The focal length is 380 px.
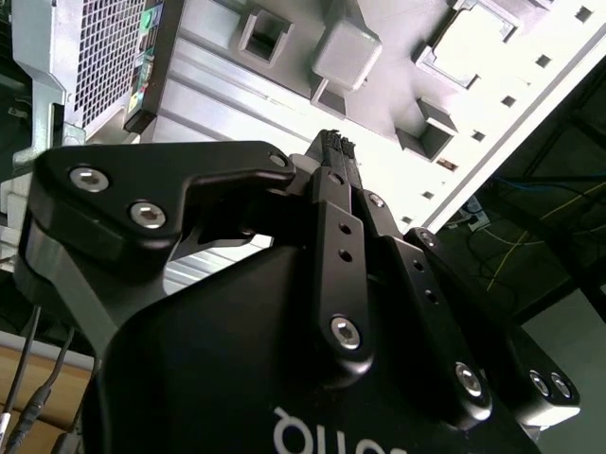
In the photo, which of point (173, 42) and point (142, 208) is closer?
point (142, 208)

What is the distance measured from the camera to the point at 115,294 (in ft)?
0.235

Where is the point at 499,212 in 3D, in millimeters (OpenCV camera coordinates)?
(728, -49, 1369)

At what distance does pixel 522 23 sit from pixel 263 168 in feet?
0.965

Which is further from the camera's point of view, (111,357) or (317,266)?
(317,266)

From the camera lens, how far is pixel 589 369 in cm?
144.7

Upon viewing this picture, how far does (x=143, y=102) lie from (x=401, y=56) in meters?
0.232

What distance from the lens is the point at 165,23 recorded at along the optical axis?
0.299 meters

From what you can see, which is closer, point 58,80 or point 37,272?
point 37,272

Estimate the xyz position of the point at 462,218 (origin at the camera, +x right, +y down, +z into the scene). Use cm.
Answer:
(61.1, -2.6, 141.5)

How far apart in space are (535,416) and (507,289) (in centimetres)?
179.1

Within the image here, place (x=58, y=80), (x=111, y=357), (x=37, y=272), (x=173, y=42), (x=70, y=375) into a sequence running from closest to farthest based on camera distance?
(x=111, y=357) < (x=37, y=272) < (x=58, y=80) < (x=173, y=42) < (x=70, y=375)

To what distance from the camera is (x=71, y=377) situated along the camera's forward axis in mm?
1027

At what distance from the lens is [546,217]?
1.389m

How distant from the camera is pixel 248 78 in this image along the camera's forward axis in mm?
341

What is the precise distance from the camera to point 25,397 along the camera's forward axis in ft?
3.422

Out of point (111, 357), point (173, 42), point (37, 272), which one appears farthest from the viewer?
point (173, 42)

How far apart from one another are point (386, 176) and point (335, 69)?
0.222m

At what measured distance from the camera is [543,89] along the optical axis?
33.6 cm

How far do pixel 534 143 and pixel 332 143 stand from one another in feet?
4.255

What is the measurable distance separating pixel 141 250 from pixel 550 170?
148.8cm

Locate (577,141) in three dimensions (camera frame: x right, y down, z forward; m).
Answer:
(0.886, -0.271, 1.189)

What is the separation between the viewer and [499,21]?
11.28 inches
